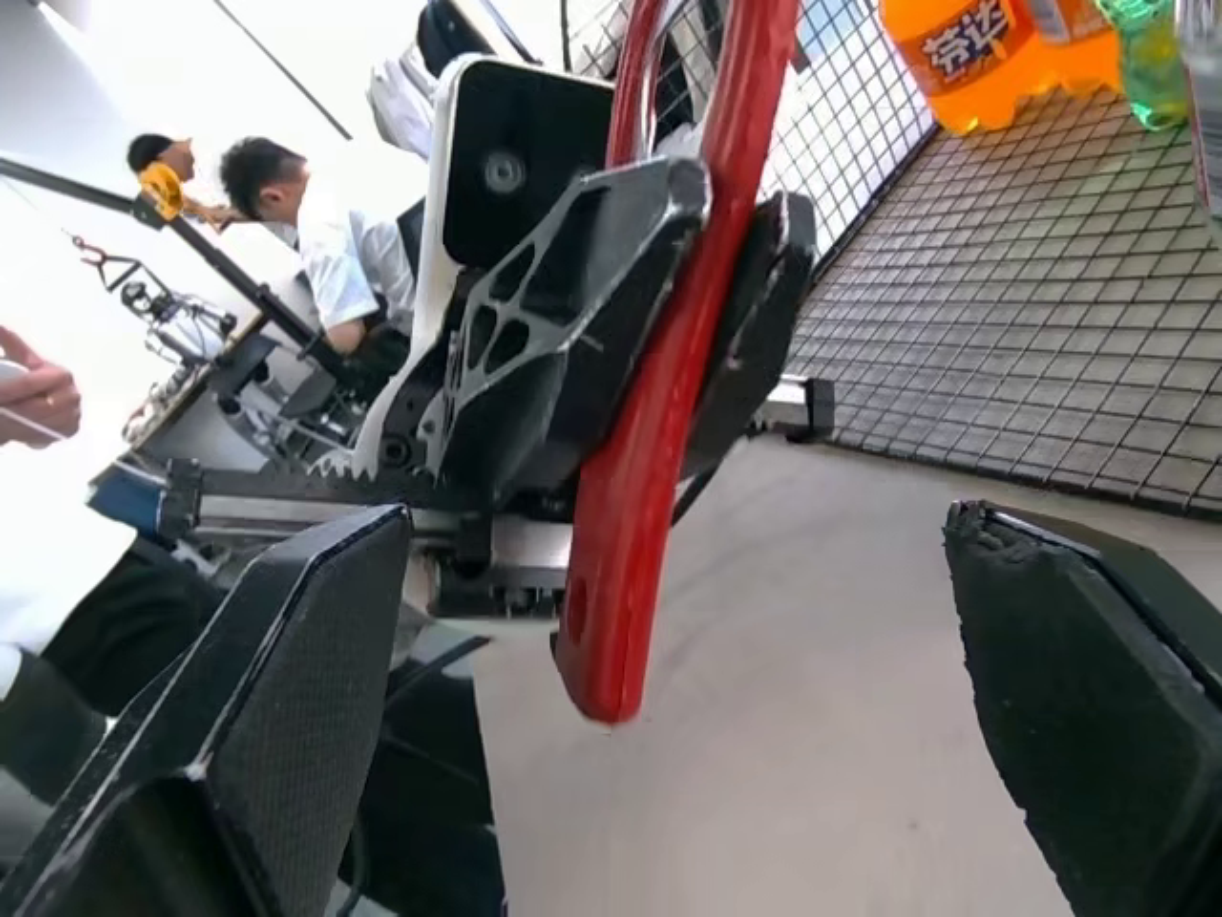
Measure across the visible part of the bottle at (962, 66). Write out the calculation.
Actual span ~ 5.8 cm
Edges: (907, 66), (1039, 66)
Apparent span = 1039 - 907 = 132 px
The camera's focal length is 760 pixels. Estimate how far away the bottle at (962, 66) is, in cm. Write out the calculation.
Depth = focal length * actual span / apparent span = 760 * 5.8 / 132 = 33.4 cm
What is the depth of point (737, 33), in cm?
6.9
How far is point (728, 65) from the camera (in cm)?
7.0
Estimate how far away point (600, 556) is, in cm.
8.2
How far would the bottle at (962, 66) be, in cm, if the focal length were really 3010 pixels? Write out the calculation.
Depth = focal length * actual span / apparent span = 3010 * 5.8 / 132 = 132.3 cm
